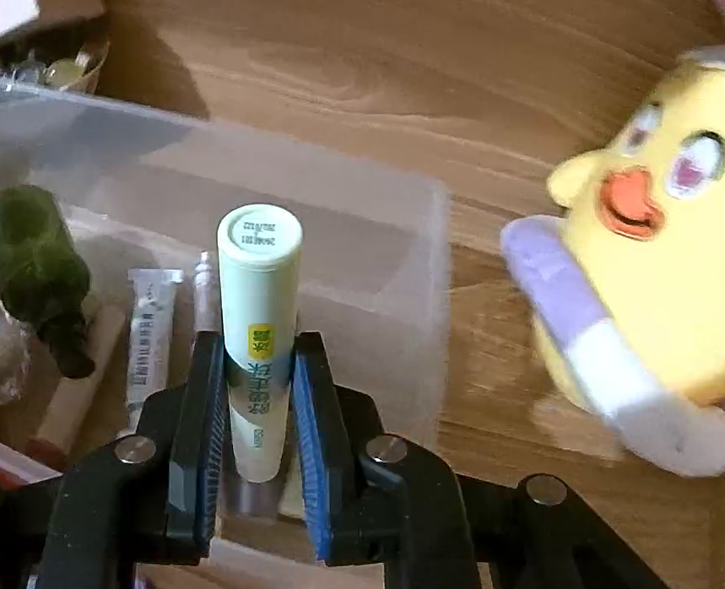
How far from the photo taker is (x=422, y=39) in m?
0.26

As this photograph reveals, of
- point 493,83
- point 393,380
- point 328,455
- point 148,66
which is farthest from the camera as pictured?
point 148,66

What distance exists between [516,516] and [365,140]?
0.27 m

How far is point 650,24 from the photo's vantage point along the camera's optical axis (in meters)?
0.22

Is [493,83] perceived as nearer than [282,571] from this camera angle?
No

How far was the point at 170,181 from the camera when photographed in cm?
22.7

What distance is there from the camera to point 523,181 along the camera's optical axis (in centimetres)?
31.3

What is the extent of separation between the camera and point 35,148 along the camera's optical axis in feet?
0.73

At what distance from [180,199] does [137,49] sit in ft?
0.44

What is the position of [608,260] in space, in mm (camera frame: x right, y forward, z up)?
(100, 193, 10)

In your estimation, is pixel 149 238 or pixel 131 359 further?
pixel 149 238

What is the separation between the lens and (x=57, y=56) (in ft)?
0.78

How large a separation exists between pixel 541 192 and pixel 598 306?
0.498 ft

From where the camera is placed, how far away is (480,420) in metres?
0.23

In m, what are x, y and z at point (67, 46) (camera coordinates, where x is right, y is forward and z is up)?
(-0.169, 0.243, 0.144)

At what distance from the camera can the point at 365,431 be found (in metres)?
0.09

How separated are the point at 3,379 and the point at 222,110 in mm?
217

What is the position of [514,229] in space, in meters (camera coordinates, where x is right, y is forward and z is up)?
(0.073, 0.242, 0.029)

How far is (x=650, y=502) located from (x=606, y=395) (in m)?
0.11

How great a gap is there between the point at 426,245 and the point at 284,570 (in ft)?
0.43

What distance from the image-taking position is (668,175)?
0.576 feet

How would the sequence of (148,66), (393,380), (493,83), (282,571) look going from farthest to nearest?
(148,66) → (493,83) → (393,380) → (282,571)

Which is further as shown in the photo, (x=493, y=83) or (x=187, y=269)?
(x=493, y=83)
